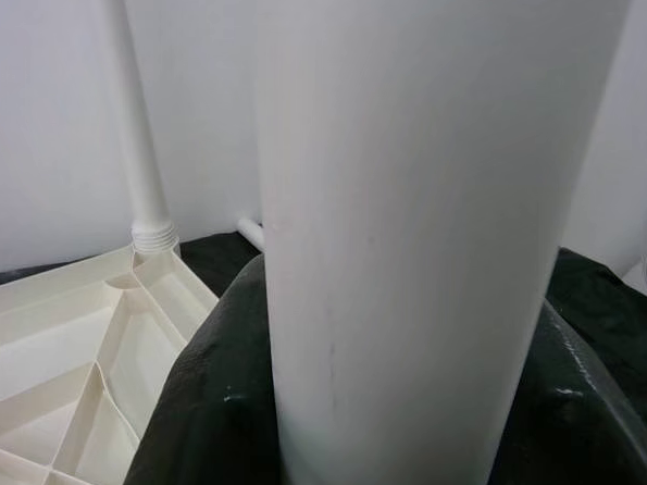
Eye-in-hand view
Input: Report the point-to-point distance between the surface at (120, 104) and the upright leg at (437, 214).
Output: about 0.481 m
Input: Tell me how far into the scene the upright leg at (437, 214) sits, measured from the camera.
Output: about 0.052 m
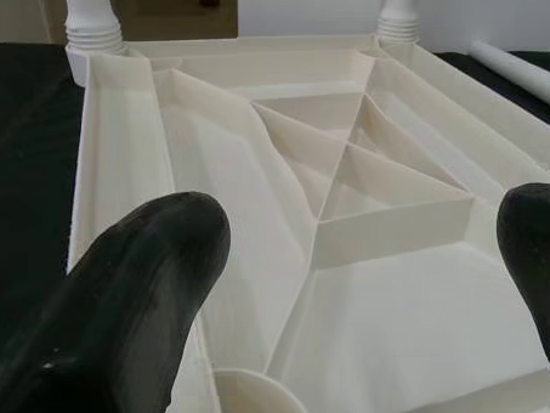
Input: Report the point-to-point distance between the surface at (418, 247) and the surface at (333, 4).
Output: about 0.383 m
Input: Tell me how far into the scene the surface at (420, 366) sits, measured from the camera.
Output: about 0.202 m
